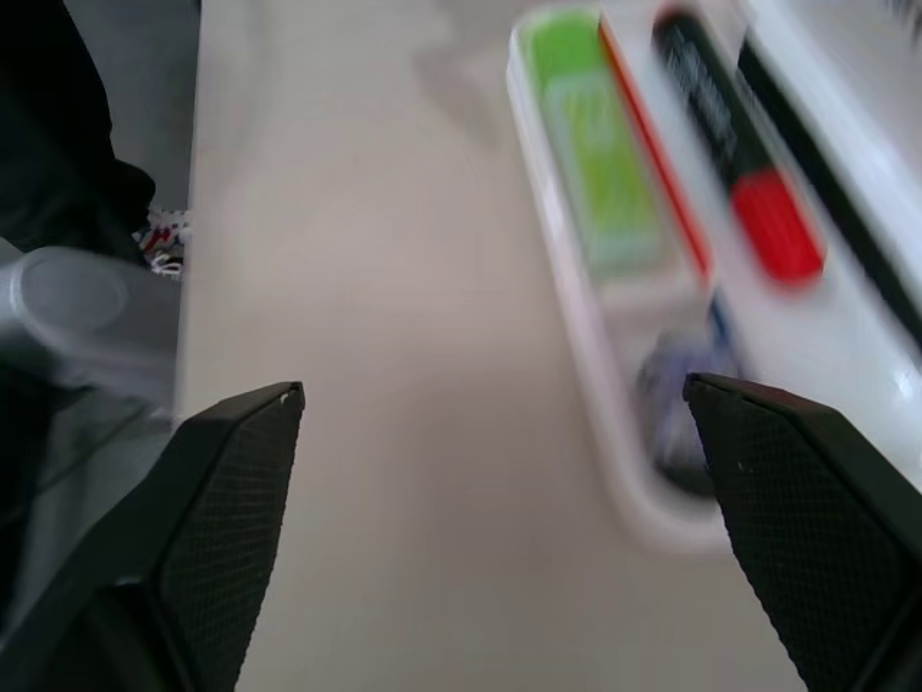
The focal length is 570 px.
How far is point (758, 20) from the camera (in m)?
0.209
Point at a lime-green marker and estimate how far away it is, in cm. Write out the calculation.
Position in the image: (587, 123)
Edges: (557, 154), (631, 132)
Apparent span = √((631 − 557)² + (154 − 132)²) = 77 px
Physical span ≈ 2.6 cm
Depth = focal length × physical span / apparent span = 570 × 2.6 / 77 = 19.2 cm
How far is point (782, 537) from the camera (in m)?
0.074
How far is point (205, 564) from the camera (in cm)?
6.2
